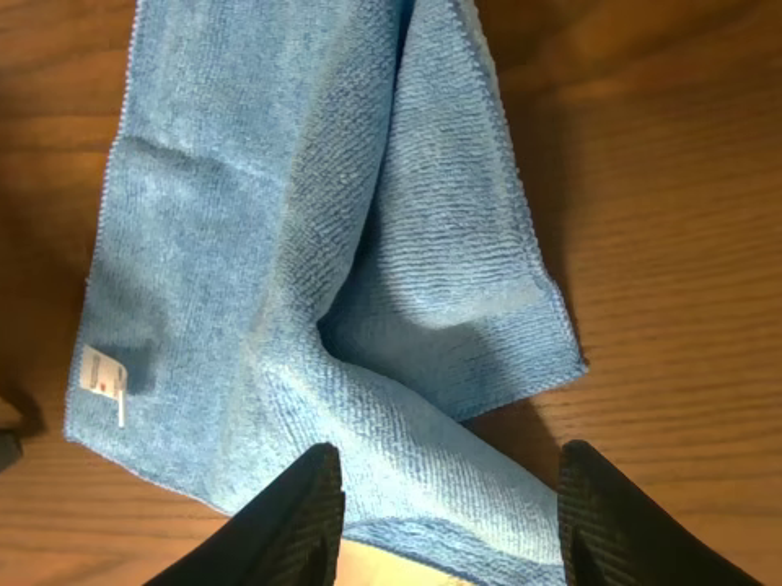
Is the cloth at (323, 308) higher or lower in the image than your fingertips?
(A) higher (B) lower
A
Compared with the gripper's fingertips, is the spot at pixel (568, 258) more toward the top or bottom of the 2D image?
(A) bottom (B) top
B
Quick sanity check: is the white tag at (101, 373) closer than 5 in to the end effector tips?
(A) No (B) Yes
A
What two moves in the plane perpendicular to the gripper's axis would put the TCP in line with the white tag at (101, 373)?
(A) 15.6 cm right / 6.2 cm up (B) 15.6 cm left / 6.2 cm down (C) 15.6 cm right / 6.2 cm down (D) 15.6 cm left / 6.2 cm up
B
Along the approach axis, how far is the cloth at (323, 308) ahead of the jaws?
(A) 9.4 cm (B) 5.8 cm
A
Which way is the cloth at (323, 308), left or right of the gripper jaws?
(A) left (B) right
A
